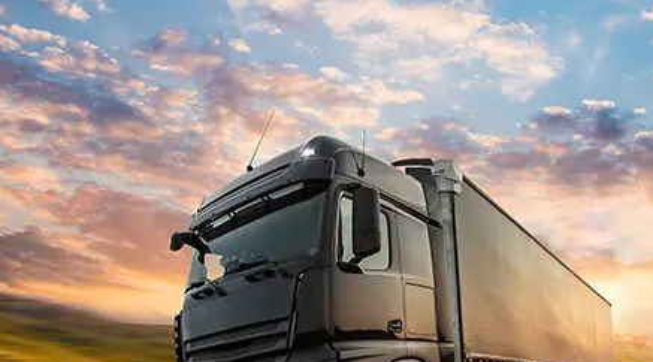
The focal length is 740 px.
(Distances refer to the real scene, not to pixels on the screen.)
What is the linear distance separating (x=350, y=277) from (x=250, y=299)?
3.71ft

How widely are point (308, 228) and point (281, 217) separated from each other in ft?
1.56

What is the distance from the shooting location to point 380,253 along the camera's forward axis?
8769 millimetres

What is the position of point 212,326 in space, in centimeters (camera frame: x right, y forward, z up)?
(-133, 848, -172)

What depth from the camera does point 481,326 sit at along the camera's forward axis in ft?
37.2

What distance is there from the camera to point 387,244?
902 cm

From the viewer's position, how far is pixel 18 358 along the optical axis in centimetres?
2061

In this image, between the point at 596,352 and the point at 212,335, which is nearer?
the point at 212,335

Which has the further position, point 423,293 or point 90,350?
point 90,350

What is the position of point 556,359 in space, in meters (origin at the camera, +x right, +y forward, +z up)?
(5.24, 17.37, -4.13)

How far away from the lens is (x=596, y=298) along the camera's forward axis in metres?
25.4

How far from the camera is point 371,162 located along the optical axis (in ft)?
30.5

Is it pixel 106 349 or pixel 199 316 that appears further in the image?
pixel 106 349

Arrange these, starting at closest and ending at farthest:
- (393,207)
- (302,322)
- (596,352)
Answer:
1. (302,322)
2. (393,207)
3. (596,352)

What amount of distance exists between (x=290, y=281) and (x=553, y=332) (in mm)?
11165

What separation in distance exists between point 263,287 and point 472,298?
13.9 ft

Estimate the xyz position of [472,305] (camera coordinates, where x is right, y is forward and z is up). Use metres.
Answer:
(2.13, 11.03, -1.85)

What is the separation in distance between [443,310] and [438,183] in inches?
73.4

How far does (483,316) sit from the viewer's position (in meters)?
11.5

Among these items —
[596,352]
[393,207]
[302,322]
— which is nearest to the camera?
[302,322]

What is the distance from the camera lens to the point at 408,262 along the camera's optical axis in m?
9.45

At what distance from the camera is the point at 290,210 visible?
840 cm

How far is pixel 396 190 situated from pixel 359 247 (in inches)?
77.9
